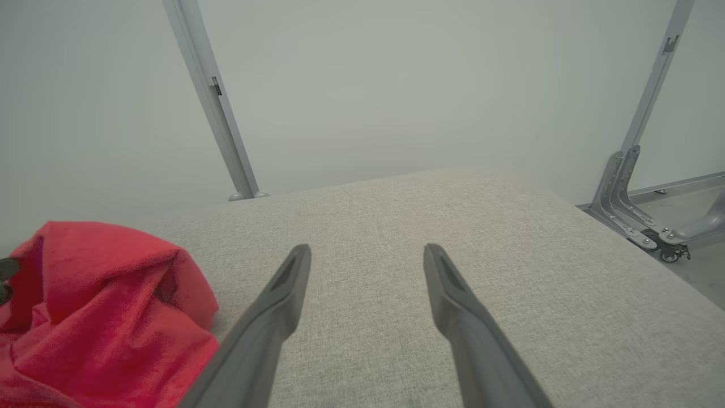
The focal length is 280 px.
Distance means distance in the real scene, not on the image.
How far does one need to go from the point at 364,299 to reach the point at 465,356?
0.512 ft

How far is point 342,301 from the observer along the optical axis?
22.3 cm

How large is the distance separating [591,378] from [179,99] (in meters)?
0.765

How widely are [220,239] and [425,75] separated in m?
0.542

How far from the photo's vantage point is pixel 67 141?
1.938 feet

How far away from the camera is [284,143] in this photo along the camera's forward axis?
64.9 centimetres

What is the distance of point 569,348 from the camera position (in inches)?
7.07

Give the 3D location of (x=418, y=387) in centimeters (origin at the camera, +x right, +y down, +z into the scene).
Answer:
(3.5, 9.8, 16.9)

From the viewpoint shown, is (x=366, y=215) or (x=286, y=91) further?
(x=286, y=91)

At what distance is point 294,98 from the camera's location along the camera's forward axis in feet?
1.967

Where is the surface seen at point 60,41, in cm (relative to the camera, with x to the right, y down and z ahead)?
(-57.3, -35.5, 49.4)

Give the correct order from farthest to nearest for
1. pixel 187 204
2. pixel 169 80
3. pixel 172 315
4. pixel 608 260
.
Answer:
pixel 187 204 → pixel 169 80 → pixel 608 260 → pixel 172 315

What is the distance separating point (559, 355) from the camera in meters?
0.176

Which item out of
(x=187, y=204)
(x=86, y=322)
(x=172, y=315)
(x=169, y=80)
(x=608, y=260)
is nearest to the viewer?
(x=86, y=322)

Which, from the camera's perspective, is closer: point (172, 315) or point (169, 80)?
point (172, 315)

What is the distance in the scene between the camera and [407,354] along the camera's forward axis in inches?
7.33

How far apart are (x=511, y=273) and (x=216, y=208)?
365mm

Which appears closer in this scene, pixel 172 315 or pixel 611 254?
pixel 172 315

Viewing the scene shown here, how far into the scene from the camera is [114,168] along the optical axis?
0.637m

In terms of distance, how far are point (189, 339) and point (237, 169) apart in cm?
59.3

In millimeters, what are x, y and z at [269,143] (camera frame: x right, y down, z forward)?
(-212, -192, 645)

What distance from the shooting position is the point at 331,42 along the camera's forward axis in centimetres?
55.1

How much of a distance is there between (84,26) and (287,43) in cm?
37.8
